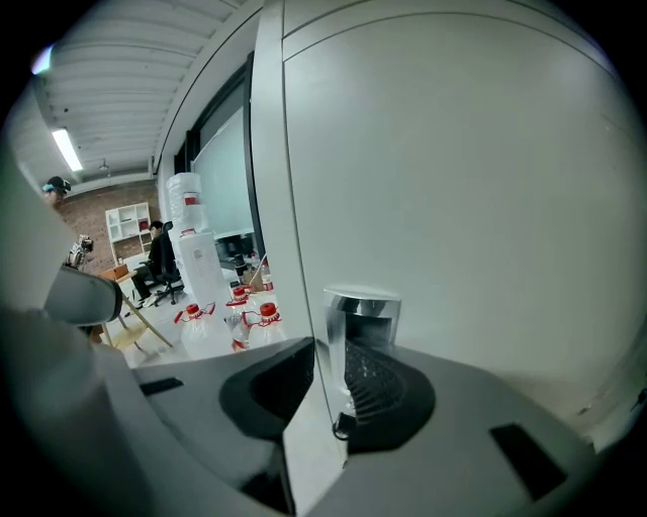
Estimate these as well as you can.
The surface at (203,170) is how far from the bright metal handle at (361,314)?
241.4 centimetres.
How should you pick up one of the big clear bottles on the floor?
By the red handle at its neck, keeping it upright.
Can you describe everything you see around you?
My gripper's two dark-padded fingers are around a shiny metal handle on a large pale panel that looks like a door. To the left is a bright room with a water dispenser, large clear bottles with red caps on the floor, and a white shelf against a brick wall. A person in dark clothes sits on an office chair in the background, and someone else is partly visible at the far left.
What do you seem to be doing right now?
Gripping a metal handle, probably to open or close a door.
Looking at this photo, what's the depth of the bright metal handle at (361,314)?
8.5 centimetres.
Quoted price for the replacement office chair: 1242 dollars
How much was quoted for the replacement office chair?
The replacement office chair was quoted at 1242 dollars.
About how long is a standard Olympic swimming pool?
50 metres.
